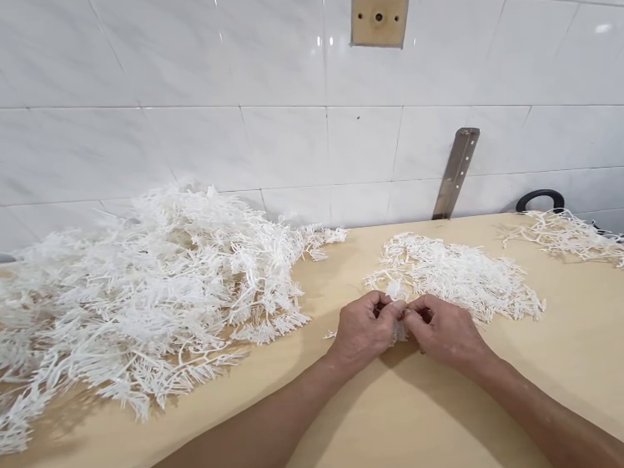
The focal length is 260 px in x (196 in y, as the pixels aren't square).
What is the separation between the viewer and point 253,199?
23.32 inches

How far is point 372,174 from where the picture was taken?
582mm

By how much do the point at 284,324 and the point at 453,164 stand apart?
570 mm

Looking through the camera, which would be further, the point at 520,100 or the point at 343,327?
the point at 520,100

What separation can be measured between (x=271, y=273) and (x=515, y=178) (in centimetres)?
69.9

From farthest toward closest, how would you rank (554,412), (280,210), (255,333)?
1. (280,210)
2. (255,333)
3. (554,412)

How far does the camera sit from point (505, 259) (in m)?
0.50

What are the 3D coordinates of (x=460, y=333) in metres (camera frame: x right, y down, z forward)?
(0.177, 0.157, 0.296)

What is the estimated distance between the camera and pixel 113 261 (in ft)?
1.40

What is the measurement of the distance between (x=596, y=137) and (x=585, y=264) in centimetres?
44.4

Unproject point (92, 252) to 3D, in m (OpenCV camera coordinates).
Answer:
(-0.332, 0.037, 0.454)

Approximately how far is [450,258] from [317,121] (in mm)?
431

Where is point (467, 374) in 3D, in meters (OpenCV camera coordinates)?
(0.169, 0.202, 0.270)

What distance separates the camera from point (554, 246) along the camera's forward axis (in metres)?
0.53

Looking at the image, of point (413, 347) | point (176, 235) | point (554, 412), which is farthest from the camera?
point (176, 235)

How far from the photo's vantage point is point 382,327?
32.1 centimetres

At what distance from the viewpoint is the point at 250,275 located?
0.43m

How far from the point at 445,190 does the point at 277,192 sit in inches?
16.24

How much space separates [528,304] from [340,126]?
21.18 inches

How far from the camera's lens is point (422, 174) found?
1.952ft

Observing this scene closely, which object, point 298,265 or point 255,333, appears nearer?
point 255,333

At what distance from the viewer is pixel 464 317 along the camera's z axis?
31.2cm

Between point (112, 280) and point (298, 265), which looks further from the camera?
point (298, 265)
